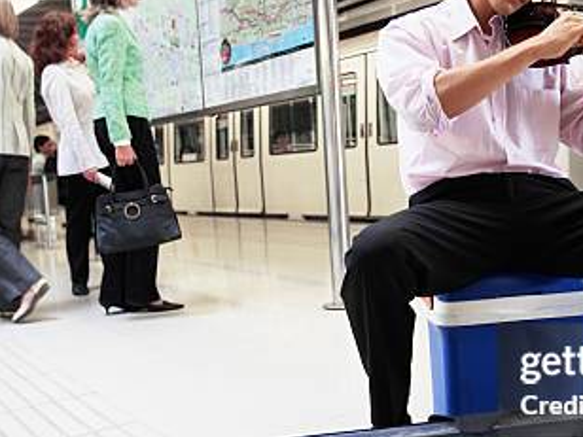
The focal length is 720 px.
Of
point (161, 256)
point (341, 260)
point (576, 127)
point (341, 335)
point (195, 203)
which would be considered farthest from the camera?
point (195, 203)

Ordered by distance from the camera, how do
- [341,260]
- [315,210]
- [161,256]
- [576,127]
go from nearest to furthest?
[576,127], [341,260], [161,256], [315,210]

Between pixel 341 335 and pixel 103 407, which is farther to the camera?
pixel 341 335

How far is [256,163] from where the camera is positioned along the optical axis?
10905 mm

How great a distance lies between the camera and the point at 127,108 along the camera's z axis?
379cm

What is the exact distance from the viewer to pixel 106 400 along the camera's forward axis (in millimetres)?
2543

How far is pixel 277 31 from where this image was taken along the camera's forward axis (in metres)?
3.95

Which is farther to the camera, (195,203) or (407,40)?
(195,203)

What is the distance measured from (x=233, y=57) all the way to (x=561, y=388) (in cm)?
339

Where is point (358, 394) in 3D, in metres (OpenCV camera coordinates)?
(0.22, 0.57, 2.31)

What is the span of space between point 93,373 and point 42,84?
1.95m

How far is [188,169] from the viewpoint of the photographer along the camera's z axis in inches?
523

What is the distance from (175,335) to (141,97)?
1244 mm

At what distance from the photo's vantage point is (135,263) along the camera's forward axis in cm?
404

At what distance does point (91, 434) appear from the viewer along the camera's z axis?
2.21 metres

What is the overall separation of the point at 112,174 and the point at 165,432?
2.03m

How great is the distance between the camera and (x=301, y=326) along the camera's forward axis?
3392mm

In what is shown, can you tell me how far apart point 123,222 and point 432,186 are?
7.76 feet

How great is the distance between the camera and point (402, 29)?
1.56 metres

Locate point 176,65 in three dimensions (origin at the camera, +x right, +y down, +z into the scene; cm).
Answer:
(-75, -102, 507)

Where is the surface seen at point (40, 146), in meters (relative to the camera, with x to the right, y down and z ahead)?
(-2.97, -0.85, 9.28)

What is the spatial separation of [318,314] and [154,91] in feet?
8.73

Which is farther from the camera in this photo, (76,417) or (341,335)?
(341,335)
